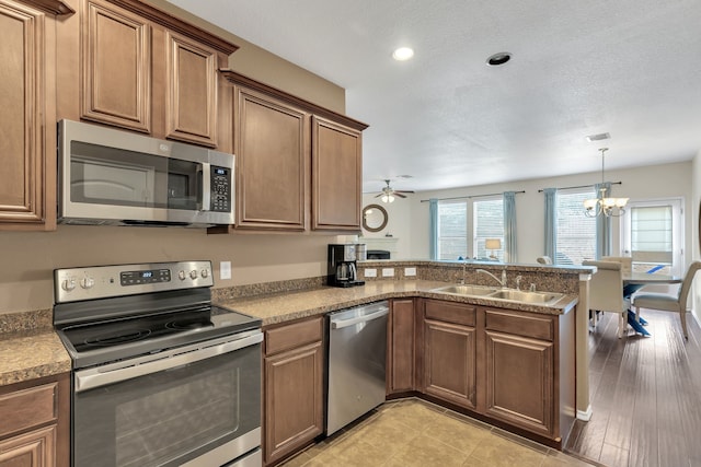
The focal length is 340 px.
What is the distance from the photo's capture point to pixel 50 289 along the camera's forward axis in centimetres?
165

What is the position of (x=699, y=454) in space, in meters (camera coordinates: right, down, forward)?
(2.13, 1.35, 2.09)

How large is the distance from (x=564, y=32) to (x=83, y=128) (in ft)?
8.97

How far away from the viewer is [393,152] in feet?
17.7

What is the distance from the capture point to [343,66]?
8.75 ft

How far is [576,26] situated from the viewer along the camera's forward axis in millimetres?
2125

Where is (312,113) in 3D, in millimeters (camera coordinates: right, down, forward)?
(-279, -889, 2527)

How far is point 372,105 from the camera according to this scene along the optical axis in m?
3.47

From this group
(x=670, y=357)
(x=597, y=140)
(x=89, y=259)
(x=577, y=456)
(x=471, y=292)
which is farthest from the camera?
(x=597, y=140)

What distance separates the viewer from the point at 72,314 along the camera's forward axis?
1.61 m

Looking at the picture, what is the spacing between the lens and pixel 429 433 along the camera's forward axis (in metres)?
2.32

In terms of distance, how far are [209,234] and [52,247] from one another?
2.54 feet

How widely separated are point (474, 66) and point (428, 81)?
1.31 feet

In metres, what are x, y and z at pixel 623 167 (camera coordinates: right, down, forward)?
(5.17, -1.24, 6.48)

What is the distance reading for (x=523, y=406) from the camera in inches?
88.4

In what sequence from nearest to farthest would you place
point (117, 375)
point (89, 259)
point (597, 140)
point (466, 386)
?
point (117, 375) → point (89, 259) → point (466, 386) → point (597, 140)

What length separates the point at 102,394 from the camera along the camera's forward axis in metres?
1.27

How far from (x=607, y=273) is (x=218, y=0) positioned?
497 cm

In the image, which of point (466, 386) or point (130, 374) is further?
point (466, 386)

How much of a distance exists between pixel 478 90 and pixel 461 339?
7.12ft

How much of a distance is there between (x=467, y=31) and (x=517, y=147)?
3233mm

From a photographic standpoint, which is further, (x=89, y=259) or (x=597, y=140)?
(x=597, y=140)

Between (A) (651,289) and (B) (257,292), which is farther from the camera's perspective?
(A) (651,289)
